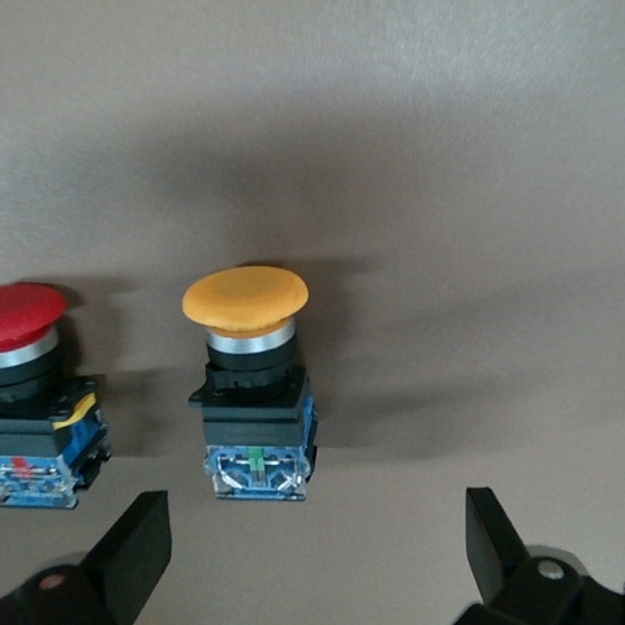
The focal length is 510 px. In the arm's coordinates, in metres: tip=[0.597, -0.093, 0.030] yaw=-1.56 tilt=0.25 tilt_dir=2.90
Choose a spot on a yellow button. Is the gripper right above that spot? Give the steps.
Yellow button: pixel (250, 378)
Where the gripper would land: (329, 426)
Gap right in the picture ≈ -0.022 m
Gap up in the picture ≈ 0.036 m
Picture right, in the arm's axes = (cos(yaw), sin(yaw)) = (cos(-1.56), sin(-1.56)) = (0.011, -1.000)
Picture up, in the arm's axes = (-sin(yaw), cos(yaw)) = (1.000, 0.011)
Move = gap right × picture right + gap up × picture up = -0.022 × (0.011, -1.000) + 0.036 × (1.000, 0.011) = (0.036, 0.022) m
Goal = tip + move = (0.597, -0.093) + (0.036, 0.022) = (0.633, -0.071) m
Distance to move = √(0.036² + 0.022²) = 0.042 m
Lined up (within 0.02 m)? 0.042 ≥ 0.02, so no
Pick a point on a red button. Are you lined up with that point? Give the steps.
Red button: pixel (9, 378)
Where the gripper would land: (329, 426)
Gap right in the picture ≈ -0.104 m
Gap up in the picture ≈ 0.036 m
Picture right, in the arm's axes = (cos(yaw), sin(yaw)) = (cos(-1.56), sin(-1.56)) = (0.011, -1.000)
Picture up, in the arm's axes = (-sin(yaw), cos(yaw)) = (1.000, 0.011)
Move = gap right × picture right + gap up × picture up = -0.104 × (0.011, -1.000) + 0.036 × (1.000, 0.011) = (0.035, 0.104) m
Goal = tip + move = (0.597, -0.093) + (0.035, 0.104) = (0.632, 0.011) m
Distance to move = √(0.035² + 0.104²) = 0.110 m
Lined up (within 0.02 m)? 0.110 ≥ 0.02, so no
